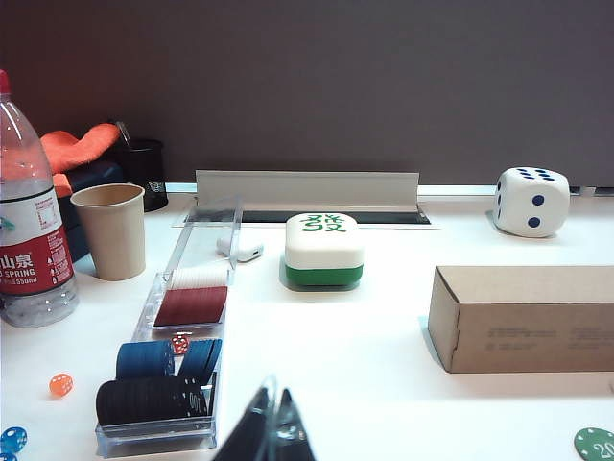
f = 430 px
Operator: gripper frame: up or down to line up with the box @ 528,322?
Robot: down
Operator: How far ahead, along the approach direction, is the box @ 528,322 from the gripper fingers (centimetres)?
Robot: 20.5
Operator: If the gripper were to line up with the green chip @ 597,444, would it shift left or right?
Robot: right
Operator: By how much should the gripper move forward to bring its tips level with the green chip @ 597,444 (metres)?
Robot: 0.126
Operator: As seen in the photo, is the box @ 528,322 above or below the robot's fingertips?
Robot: above
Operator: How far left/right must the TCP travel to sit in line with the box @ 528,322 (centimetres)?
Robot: 17.5 right
